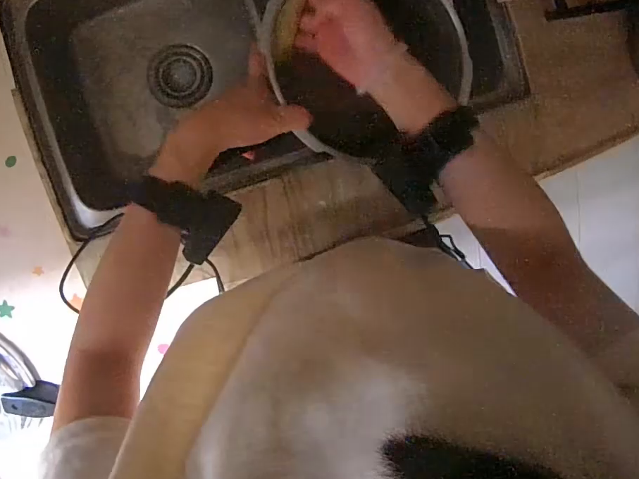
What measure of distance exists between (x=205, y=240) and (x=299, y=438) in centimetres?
23.8

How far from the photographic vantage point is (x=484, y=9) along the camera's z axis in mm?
585

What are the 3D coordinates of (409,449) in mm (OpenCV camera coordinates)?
(43, 92, 174)

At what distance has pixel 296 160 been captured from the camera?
1.804 ft

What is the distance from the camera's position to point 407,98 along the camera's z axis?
35.6 cm

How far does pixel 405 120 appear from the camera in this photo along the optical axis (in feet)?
1.187

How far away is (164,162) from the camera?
1.143ft

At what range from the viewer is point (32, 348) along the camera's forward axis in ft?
1.685

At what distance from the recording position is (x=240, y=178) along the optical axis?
540mm

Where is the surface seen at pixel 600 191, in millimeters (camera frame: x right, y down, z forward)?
(1266, -184, 1627)

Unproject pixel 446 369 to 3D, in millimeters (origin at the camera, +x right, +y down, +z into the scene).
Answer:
(68, 67, 214)

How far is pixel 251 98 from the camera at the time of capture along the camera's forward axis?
377 mm

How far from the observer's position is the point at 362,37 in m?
0.351
